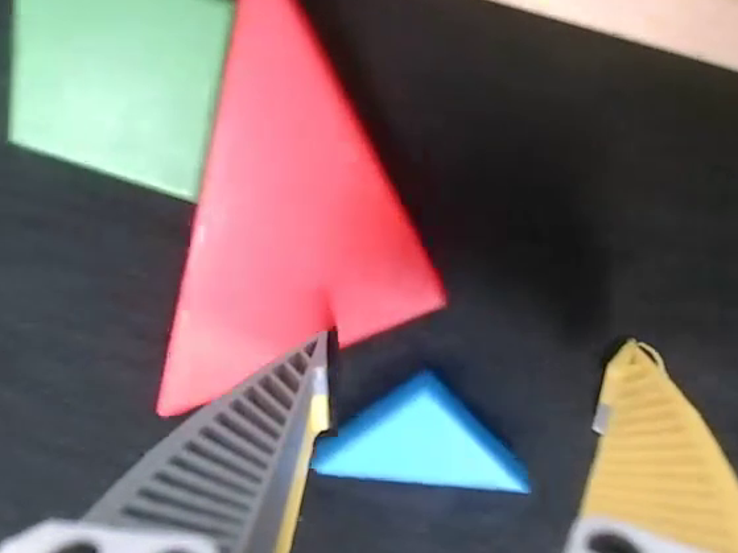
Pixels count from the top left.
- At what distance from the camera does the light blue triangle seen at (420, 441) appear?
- Maybe 0.134 m.
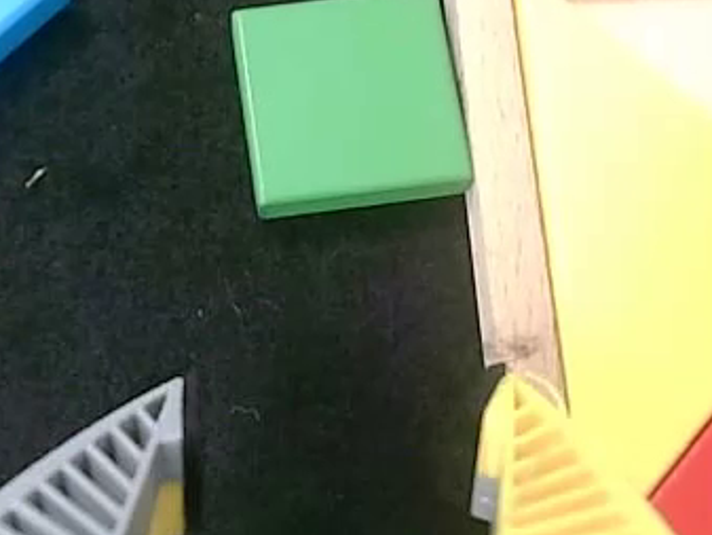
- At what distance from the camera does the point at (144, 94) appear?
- Maybe 0.161 m.
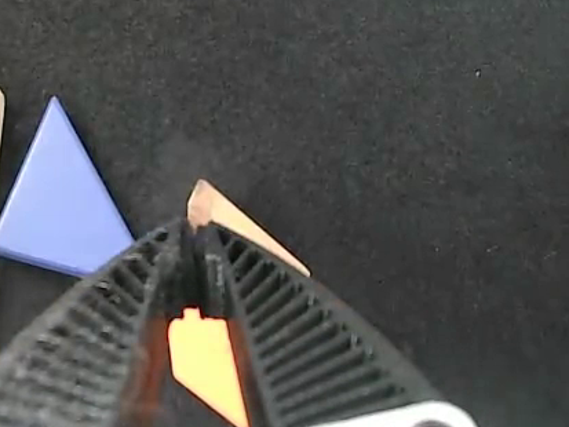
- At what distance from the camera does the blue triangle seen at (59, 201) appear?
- Maybe 0.168 m.
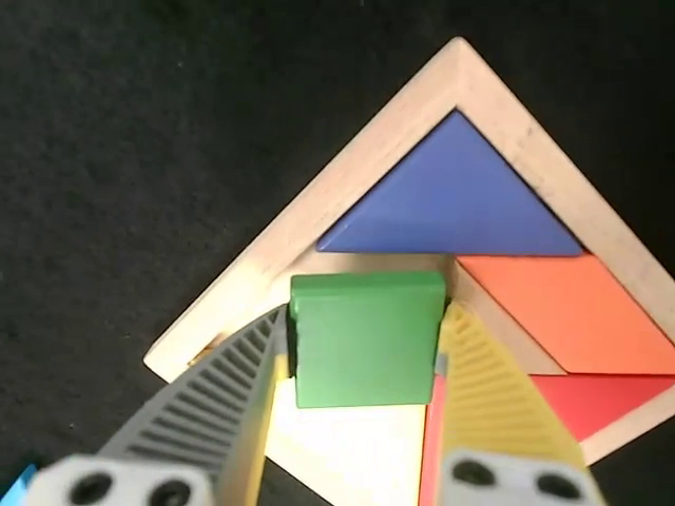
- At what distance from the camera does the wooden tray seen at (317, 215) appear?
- Maybe 0.120 m.
